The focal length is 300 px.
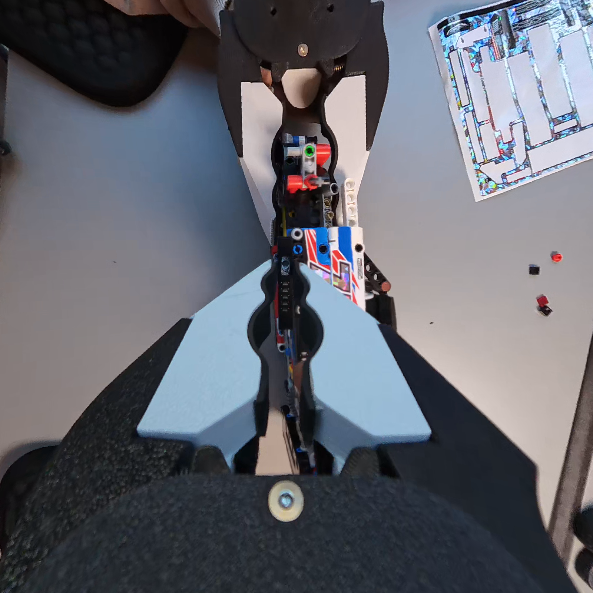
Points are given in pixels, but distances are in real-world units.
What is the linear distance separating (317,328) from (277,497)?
0.052 m

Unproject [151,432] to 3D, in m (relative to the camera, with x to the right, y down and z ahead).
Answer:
(-0.031, 0.029, 0.063)

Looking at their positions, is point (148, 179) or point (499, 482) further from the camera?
point (148, 179)

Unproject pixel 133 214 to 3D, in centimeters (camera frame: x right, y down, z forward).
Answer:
(-15.0, -7.5, 26.9)

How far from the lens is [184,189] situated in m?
0.270

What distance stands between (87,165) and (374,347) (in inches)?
11.98

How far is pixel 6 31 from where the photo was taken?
230mm

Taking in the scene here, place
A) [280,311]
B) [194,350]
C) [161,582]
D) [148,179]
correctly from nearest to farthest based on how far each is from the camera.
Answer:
1. [161,582]
2. [194,350]
3. [280,311]
4. [148,179]

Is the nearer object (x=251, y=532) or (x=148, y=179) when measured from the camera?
(x=251, y=532)

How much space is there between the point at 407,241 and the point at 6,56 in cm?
41.7

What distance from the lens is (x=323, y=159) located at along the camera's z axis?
18.7cm

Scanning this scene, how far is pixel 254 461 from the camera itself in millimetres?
298

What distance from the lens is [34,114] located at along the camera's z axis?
0.830 ft

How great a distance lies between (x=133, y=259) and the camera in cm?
27.3

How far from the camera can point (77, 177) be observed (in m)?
0.261

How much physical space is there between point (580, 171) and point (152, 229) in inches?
16.20

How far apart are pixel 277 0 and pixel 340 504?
0.215 m

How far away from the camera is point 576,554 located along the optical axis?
337 millimetres

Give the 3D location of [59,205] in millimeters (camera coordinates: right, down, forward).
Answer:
(-215, -83, 263)

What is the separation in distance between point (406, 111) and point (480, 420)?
0.294 metres

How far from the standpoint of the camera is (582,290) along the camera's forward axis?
0.306 meters

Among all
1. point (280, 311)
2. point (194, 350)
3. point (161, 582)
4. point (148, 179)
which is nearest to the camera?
point (161, 582)
